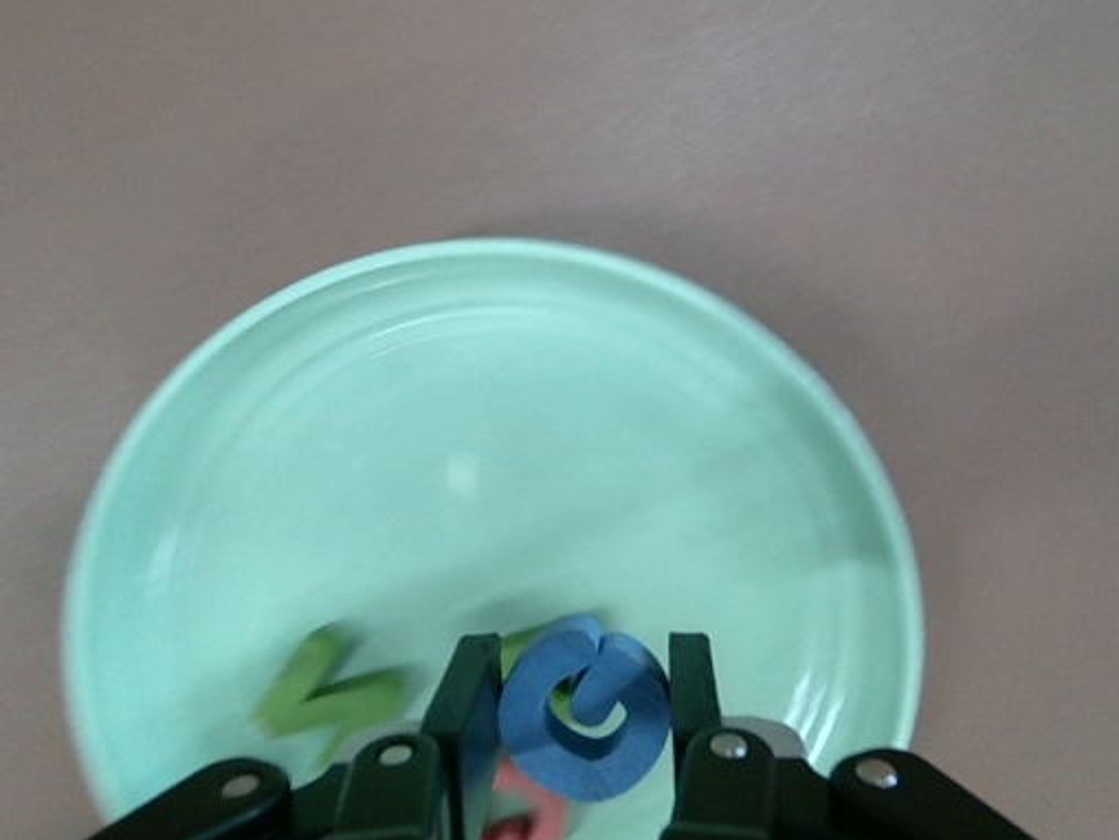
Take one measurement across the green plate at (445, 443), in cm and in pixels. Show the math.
Real size ≈ 18.3 cm
Edge pixels: (78, 541), (888, 488)
Size in pixels = √((888 − 78)² + (541 − 488)²) = 812 px
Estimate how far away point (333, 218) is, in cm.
20.9
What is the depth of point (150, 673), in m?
0.207
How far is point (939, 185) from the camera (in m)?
0.210
